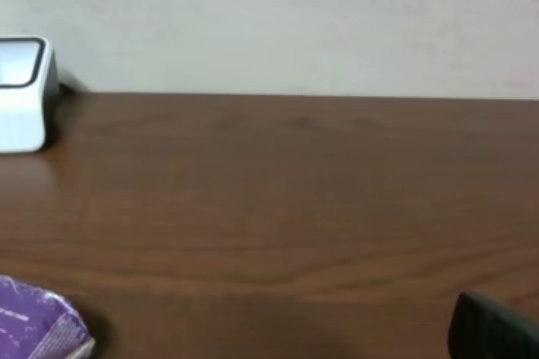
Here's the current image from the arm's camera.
Prompt: If the purple packet seen at <34, 342> slid straight away from the gripper, which way would it move across this image, left or right?
Response: left

Prompt: In a left-to-right scan of the image, is the purple packet seen at <34, 342> met after or before the midpoint?
Response: before

